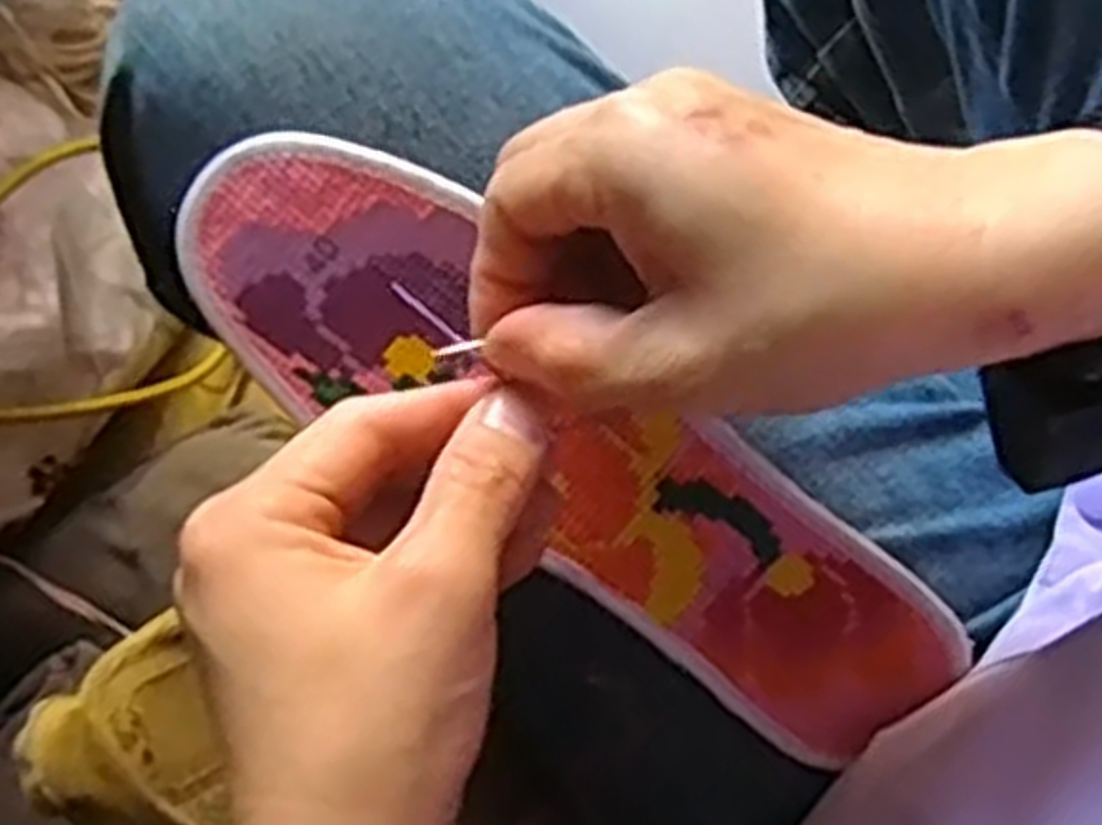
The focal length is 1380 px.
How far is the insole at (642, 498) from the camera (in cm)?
36.2
